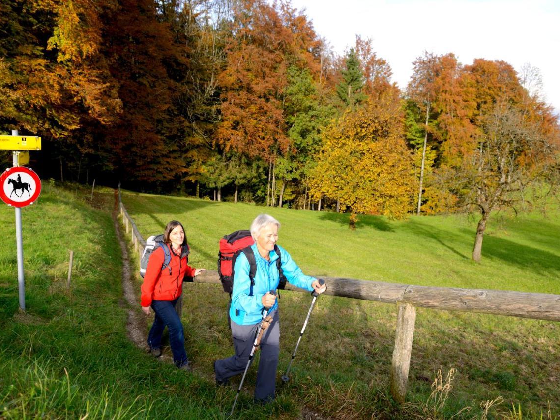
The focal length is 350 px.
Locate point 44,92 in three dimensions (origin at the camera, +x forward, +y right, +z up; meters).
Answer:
(15.35, -10.50, 5.26)

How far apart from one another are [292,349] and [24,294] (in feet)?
15.5

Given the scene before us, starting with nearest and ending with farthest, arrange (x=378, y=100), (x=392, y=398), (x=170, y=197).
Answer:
(x=392, y=398), (x=170, y=197), (x=378, y=100)

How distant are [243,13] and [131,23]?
1428cm

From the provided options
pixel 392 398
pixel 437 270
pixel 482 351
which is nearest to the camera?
pixel 392 398

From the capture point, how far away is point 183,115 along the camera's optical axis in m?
36.9

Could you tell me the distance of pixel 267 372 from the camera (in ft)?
12.4

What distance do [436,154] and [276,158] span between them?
71.6ft

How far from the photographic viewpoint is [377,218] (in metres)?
35.6

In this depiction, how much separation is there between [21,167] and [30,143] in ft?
1.51

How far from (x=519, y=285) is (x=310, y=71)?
3398 centimetres

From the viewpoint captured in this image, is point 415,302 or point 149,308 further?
point 149,308

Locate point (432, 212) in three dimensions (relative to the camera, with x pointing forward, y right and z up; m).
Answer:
(41.87, 18.04, -0.26)

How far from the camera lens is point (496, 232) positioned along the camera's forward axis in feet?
96.4

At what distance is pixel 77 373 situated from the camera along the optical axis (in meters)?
3.37

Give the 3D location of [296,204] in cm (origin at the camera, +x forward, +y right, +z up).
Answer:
(4948, 225, 80)

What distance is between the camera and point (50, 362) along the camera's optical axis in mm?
3465

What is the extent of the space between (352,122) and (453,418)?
24.7 meters

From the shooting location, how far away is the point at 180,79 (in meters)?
36.9

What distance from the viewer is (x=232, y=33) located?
38561 millimetres

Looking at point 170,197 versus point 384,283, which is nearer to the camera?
point 384,283

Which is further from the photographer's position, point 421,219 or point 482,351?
point 421,219

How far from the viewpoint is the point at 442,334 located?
29.2 ft
